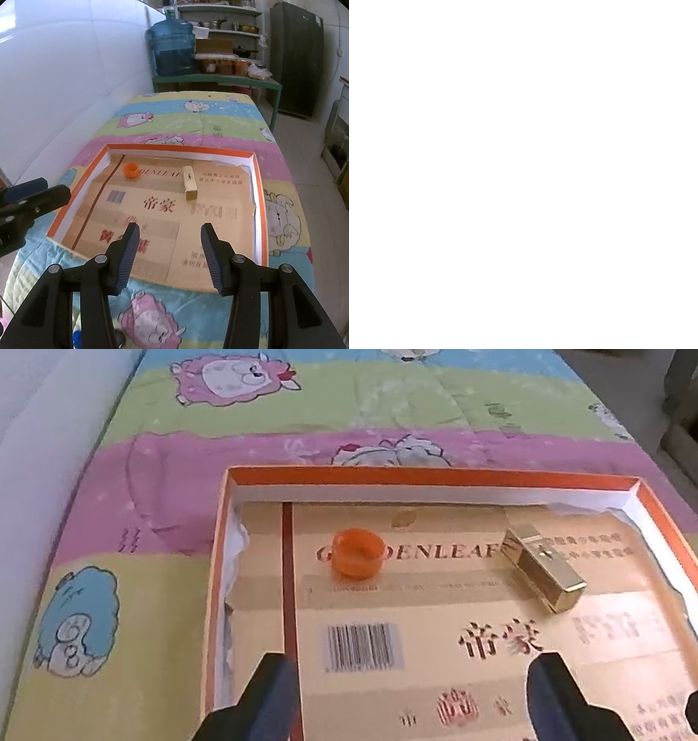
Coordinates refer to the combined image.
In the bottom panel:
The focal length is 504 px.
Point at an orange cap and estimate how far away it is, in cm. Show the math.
Pixel: (357, 551)
Edges: (331, 547), (383, 560)
Size in pixels = √((383 - 331)² + (560 - 547)²) = 54 px
True size ≈ 3.0 cm
Depth = focal length × true size / size in pixels = 504 × 3.0 / 54 = 28.0 cm
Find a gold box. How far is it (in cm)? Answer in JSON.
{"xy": [542, 567], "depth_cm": 28.8}
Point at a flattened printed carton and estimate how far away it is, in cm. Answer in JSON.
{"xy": [461, 657], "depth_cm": 25.5}
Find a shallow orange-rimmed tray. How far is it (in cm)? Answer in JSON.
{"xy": [420, 476], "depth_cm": 32.1}
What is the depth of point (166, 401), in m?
0.39
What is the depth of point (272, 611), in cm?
25.5
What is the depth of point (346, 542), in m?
0.29
